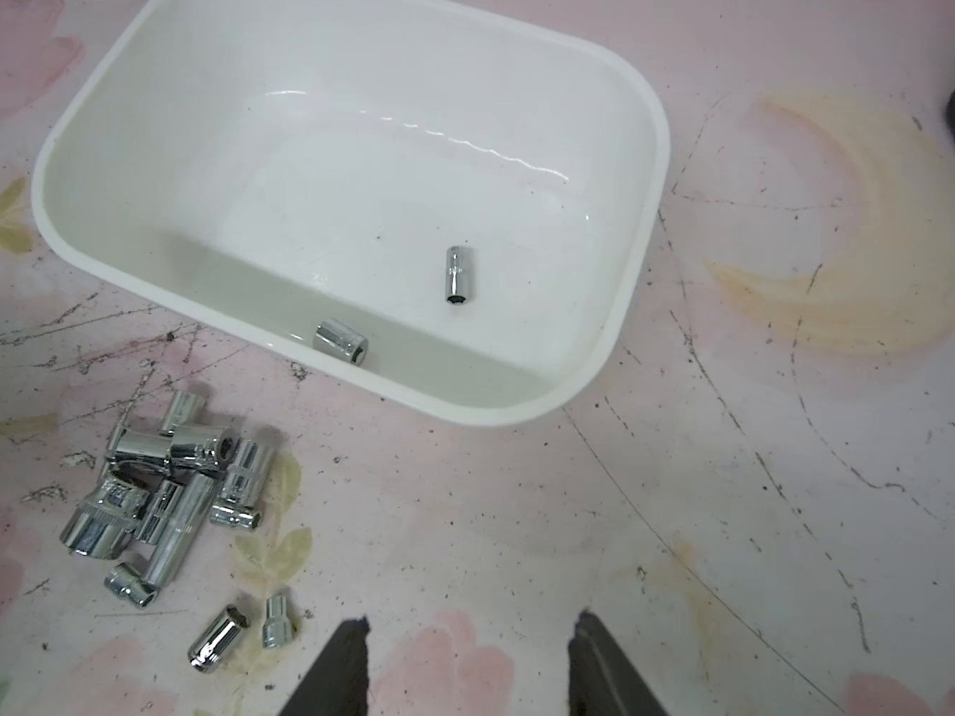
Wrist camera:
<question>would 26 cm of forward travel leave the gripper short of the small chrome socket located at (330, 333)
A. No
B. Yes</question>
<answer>A. No</answer>
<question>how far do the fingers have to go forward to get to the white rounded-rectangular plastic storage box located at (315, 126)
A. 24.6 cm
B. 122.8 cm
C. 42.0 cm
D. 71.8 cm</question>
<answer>A. 24.6 cm</answer>
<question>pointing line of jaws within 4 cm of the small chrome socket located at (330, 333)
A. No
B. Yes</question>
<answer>A. No</answer>
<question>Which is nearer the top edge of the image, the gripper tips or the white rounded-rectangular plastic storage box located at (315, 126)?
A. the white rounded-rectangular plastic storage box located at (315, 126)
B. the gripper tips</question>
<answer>A. the white rounded-rectangular plastic storage box located at (315, 126)</answer>
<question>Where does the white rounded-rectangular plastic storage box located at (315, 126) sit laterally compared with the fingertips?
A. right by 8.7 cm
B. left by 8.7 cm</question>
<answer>B. left by 8.7 cm</answer>
